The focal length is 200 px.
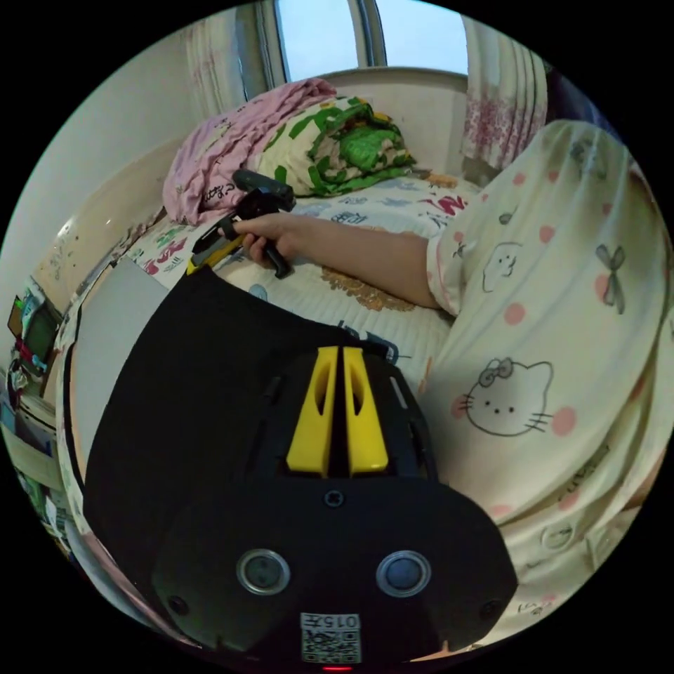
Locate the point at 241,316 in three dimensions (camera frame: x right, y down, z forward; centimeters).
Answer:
(-14.1, -4.0, 26.5)

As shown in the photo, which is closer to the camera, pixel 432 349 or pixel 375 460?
pixel 375 460

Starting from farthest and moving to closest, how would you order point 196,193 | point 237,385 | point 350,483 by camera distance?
point 196,193
point 237,385
point 350,483

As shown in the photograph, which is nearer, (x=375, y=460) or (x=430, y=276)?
(x=375, y=460)

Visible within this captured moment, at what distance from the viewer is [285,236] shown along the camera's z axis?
0.30 metres

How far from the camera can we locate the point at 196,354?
232mm

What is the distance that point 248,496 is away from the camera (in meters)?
0.04

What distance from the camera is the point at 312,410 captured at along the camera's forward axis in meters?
0.08

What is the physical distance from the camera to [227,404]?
196 millimetres

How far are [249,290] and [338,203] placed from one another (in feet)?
1.27

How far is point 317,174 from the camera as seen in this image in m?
0.47

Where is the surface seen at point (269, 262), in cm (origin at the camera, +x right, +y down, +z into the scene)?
(-12.8, -15.1, 33.3)

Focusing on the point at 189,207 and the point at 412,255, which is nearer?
the point at 412,255

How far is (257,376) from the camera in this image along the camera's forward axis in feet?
0.70

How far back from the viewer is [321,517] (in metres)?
0.04

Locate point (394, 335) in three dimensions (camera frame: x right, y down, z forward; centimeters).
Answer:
(7.6, -1.2, 26.1)

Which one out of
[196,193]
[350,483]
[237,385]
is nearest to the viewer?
[350,483]

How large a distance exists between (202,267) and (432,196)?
718 mm

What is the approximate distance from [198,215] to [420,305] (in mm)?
884

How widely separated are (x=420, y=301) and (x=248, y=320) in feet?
0.83

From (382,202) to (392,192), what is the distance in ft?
0.43

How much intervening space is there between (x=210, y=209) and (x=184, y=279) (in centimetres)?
53.7

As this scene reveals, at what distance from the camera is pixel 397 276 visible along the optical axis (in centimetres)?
27.1
